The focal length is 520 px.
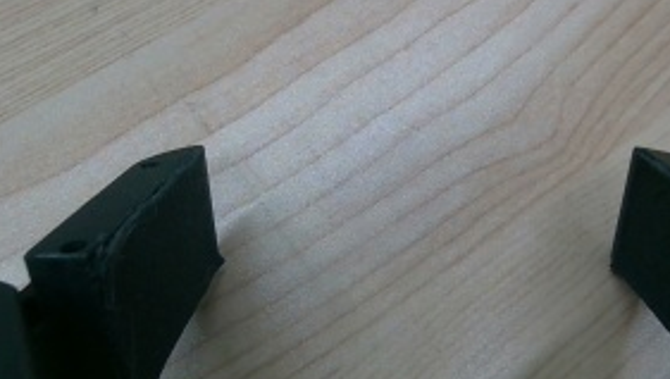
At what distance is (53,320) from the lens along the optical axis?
6.7 cm

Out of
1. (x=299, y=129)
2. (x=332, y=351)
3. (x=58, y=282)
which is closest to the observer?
(x=58, y=282)

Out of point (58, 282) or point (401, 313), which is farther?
point (401, 313)

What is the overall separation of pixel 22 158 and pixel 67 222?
0.186 feet

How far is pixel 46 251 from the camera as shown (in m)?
0.065

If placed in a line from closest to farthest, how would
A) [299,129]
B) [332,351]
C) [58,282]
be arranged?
1. [58,282]
2. [332,351]
3. [299,129]

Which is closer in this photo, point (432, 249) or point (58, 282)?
point (58, 282)

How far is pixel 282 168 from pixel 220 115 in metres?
0.020

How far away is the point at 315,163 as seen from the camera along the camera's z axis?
0.376 ft

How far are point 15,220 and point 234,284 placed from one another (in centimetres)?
4.8

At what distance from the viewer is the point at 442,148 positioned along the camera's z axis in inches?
4.49

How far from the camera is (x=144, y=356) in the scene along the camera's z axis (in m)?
0.075

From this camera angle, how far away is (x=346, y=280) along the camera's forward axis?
10.4cm

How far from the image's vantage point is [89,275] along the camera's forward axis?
65 millimetres

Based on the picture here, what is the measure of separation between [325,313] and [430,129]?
0.154ft

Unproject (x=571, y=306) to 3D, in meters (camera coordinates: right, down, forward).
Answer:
(0.047, 0.023, 0.098)

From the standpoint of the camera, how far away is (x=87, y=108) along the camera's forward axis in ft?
0.403

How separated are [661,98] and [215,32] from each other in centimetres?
10.9

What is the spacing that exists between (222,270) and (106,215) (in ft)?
0.118

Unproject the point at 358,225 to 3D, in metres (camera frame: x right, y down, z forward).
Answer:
(0.005, 0.007, 0.108)

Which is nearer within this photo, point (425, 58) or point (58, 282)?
point (58, 282)

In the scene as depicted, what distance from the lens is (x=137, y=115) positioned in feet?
0.399

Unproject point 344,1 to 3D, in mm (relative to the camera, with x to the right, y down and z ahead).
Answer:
(3, -48, 133)
